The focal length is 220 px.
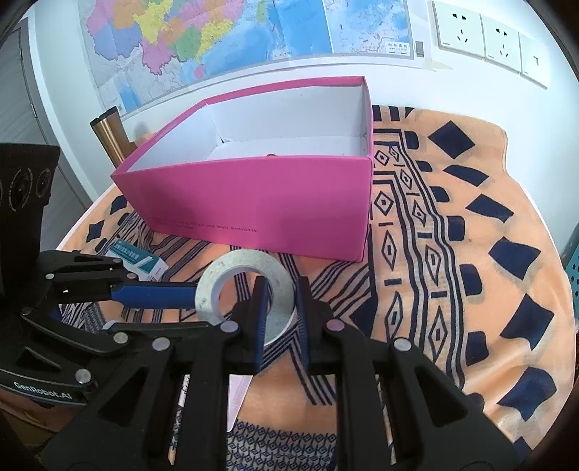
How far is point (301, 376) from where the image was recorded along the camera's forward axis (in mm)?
130

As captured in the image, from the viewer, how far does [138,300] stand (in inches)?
4.36

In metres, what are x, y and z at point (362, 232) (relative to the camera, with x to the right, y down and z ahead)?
(0.061, 0.004, 0.158)

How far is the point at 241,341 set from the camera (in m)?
0.07

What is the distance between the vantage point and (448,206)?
0.20m

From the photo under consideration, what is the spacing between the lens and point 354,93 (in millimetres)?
273

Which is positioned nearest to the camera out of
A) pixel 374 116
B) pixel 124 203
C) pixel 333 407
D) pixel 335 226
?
pixel 333 407

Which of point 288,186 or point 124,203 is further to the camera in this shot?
point 124,203

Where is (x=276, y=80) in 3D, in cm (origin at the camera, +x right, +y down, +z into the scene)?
(-0.7, -26.3, 33.8)

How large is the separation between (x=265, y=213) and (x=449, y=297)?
0.560 feet

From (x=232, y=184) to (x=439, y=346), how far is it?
199mm

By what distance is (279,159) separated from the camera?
0.433 ft

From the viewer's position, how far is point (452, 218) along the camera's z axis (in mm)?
181

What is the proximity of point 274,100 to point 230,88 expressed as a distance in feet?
0.41

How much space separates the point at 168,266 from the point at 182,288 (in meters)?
0.13

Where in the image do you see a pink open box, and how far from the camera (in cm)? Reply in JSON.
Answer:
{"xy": [261, 203], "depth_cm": 16.8}

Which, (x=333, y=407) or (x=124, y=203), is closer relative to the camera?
(x=333, y=407)

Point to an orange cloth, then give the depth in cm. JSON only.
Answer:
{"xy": [452, 170], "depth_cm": 24.5}

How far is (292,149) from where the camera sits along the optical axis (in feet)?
1.13
